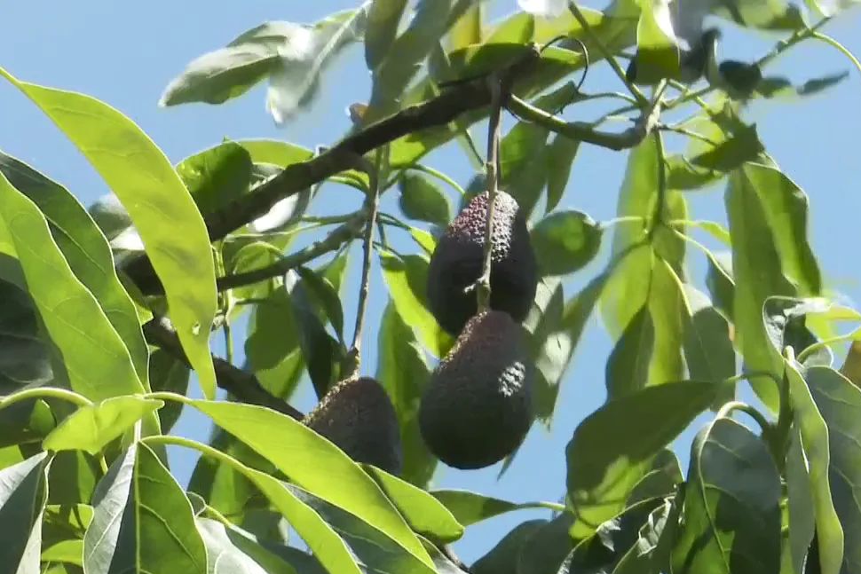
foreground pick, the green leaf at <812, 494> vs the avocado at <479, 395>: green leaf
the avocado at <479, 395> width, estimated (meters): 0.06
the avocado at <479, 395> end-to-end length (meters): 0.10
